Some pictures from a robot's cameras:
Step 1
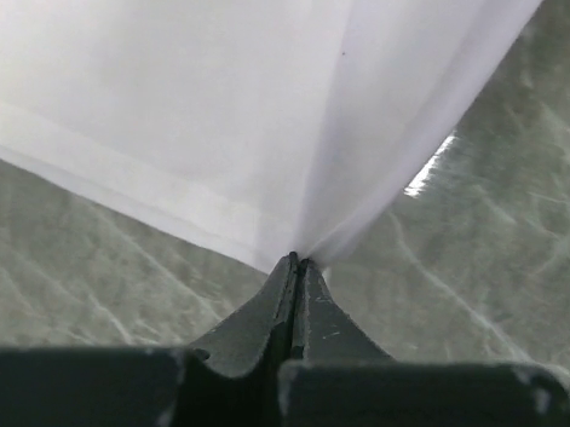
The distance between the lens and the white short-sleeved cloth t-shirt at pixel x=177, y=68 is 20 centimetres.
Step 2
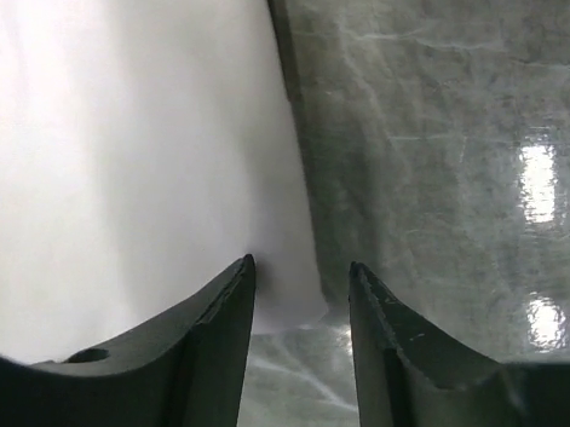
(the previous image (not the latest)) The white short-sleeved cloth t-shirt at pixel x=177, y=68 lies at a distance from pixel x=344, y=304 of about 14 centimetres.
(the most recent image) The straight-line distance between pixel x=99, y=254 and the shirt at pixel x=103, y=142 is 4 centimetres.
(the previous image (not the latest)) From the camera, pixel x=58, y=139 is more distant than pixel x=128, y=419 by 19 centimetres.
